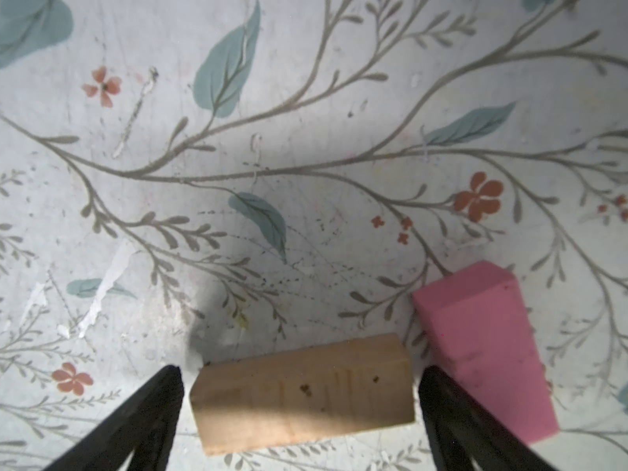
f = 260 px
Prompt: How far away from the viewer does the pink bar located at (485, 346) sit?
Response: 8.8 cm.

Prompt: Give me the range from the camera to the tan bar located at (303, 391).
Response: 8.9 cm.

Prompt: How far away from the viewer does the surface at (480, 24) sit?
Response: 8.0 cm.

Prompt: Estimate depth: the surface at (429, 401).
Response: 9.5 cm.

